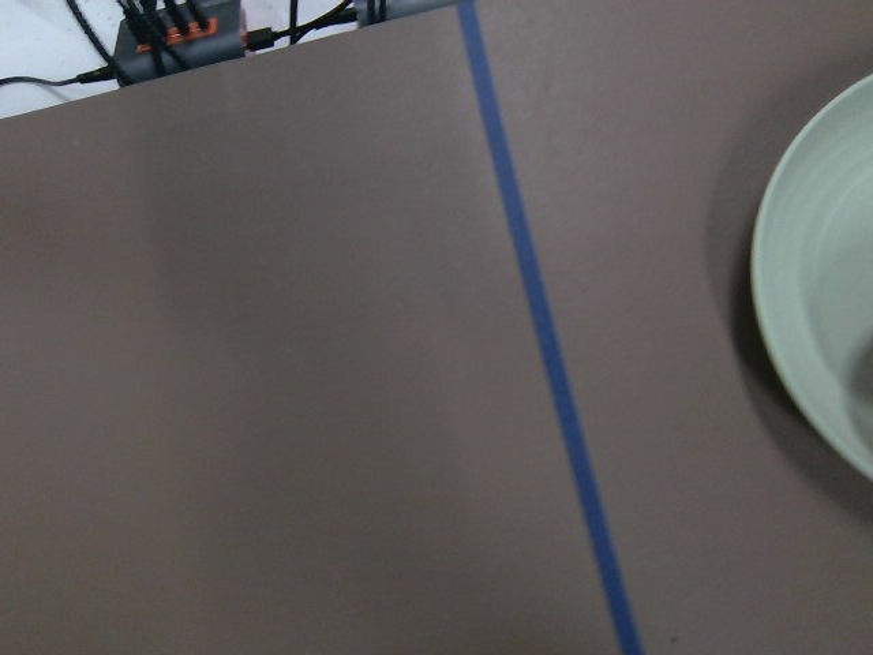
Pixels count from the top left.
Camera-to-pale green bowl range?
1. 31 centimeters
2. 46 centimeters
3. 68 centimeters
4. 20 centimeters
1.
